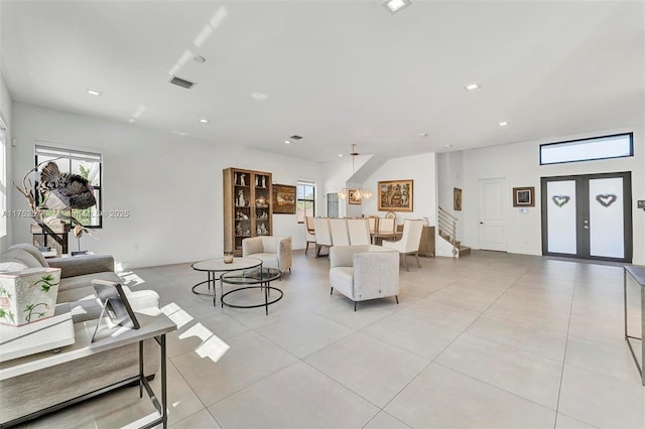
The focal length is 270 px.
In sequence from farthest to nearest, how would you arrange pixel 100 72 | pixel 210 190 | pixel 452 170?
1. pixel 452 170
2. pixel 210 190
3. pixel 100 72

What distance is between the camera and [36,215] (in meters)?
2.95

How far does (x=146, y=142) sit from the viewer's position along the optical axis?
5723 millimetres

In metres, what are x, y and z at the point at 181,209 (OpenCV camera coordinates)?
(-3.23, -0.10, 6.27)

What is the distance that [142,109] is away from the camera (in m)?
4.61

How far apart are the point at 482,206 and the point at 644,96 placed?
460 centimetres

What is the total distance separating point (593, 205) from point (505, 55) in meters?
6.09

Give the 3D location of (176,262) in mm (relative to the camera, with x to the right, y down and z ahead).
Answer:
(-3307, 1087, 6195)

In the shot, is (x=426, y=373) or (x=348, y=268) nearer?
(x=426, y=373)

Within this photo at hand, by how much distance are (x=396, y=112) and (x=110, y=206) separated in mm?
5648

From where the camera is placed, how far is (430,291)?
13.6 feet

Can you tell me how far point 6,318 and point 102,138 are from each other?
5.26 meters

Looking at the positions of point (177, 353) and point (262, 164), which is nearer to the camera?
point (177, 353)

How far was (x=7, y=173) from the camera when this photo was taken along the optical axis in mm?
3990

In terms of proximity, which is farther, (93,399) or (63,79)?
(63,79)

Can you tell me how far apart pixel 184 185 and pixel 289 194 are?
3.08 metres

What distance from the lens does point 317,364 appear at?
217cm

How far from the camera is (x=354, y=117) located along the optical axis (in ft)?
16.3

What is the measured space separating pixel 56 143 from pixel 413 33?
591 cm

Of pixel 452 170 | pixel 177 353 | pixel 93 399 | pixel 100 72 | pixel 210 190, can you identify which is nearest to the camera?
pixel 93 399

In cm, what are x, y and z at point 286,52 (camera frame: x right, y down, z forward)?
(-39, -174, 294)

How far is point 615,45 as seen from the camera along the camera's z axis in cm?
287

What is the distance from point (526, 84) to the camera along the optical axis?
3693 mm
